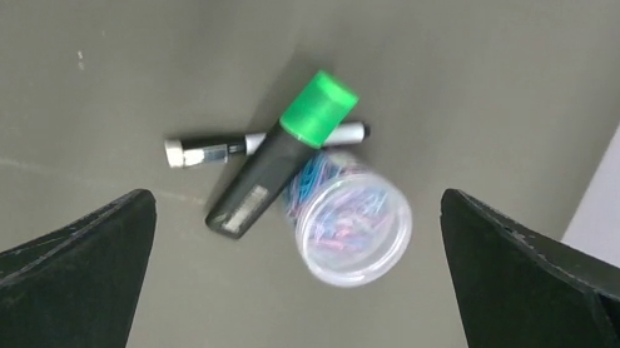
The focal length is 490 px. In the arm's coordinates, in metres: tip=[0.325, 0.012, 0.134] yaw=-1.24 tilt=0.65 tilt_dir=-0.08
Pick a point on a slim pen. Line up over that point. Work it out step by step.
Slim pen: at (199, 150)
Going straight down, the gripper lands at: (233, 109)
Offset right in the image ≈ -0.020 m
Offset up in the image ≈ -0.018 m
Image right, in the arm's axes = (cos(yaw), sin(yaw)) = (cos(-1.24), sin(-1.24)) = (0.325, -0.946)
Image up, in the arm's axes = (-sin(yaw), cos(yaw)) = (0.946, 0.325)
Move = offset right × image right + offset up × image up = -0.020 × (0.325, -0.946) + (-0.018) × (0.946, 0.325) = (-0.024, 0.013) m
New position = tip + move = (0.325, 0.012) + (-0.024, 0.013) = (0.301, 0.025) m
Distance to move = √((-0.024)² + 0.013²) = 0.027 m
Lined up to begin with (within 0.02 m)? 0.027 ≥ 0.02, so no
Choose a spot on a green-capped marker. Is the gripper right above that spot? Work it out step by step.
Green-capped marker: at (279, 159)
Going straight down, the gripper lands at: (233, 109)
Offset right in the image ≈ 0.019 m
Offset up in the image ≈ -0.021 m
Image right, in the arm's axes = (cos(yaw), sin(yaw)) = (cos(-1.24), sin(-1.24)) = (0.325, -0.946)
Image up, in the arm's axes = (-sin(yaw), cos(yaw)) = (0.946, 0.325)
Move = offset right × image right + offset up × image up = 0.019 × (0.325, -0.946) + (-0.021) × (0.946, 0.325) = (-0.014, -0.025) m
New position = tip + move = (0.325, 0.012) + (-0.014, -0.025) = (0.311, -0.013) m
Distance to move = √((-0.014)² + (-0.025)²) = 0.029 m
Lined up (within 0.02 m)? 0.029 ≥ 0.02, so no
